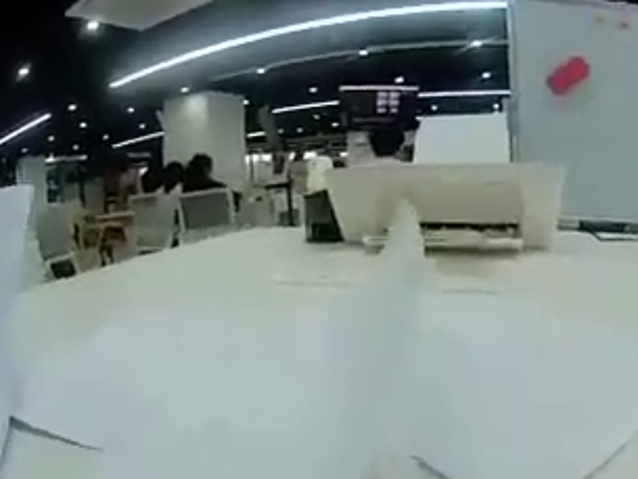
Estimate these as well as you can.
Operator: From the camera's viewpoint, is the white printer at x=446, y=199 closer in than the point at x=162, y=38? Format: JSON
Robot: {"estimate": true}
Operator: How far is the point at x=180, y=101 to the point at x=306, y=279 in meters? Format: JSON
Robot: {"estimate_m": 5.61}
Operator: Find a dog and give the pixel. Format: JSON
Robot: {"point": null}
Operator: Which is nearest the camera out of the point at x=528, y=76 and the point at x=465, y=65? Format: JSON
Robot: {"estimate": "point at x=528, y=76"}
